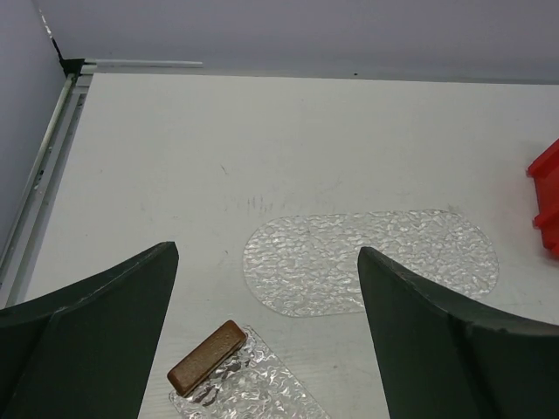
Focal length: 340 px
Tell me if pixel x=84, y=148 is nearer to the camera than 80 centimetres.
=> yep
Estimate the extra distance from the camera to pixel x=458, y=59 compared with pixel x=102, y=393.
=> 50.4 centimetres
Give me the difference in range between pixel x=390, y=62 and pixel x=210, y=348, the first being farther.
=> 34.2 centimetres
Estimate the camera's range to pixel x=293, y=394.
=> 30.4 centimetres
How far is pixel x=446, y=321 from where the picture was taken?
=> 7.4 centimetres
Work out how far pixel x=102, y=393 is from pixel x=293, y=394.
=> 25.1 centimetres
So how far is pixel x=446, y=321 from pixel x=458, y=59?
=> 65.8 centimetres
